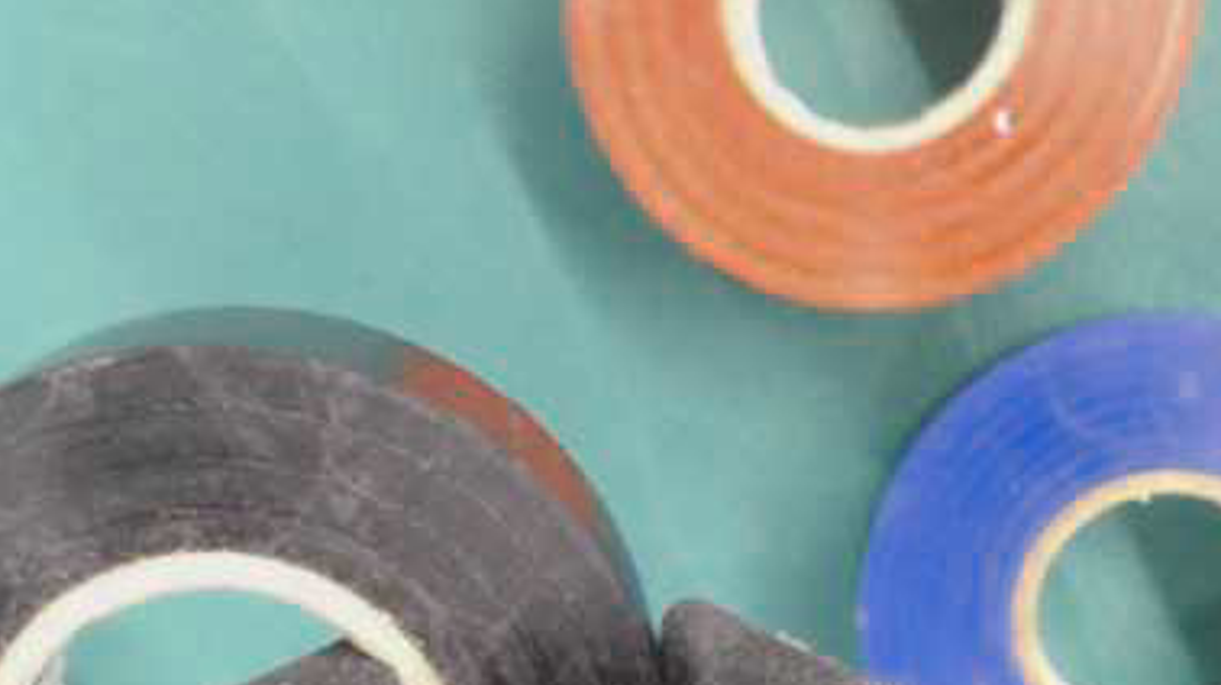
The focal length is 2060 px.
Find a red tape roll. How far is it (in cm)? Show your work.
Location: (915, 214)
Opposite edges: (573, 69), (1187, 69)
Apparent span = 1187 - 573 = 614 px
True span ≈ 7.3 cm
Depth = focal length × true span / apparent span = 2060 × 7.3 / 614 = 24.5 cm
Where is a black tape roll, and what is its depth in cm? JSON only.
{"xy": [205, 450], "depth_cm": 13.7}
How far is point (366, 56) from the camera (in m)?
0.276
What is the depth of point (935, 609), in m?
0.259
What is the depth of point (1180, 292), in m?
0.264
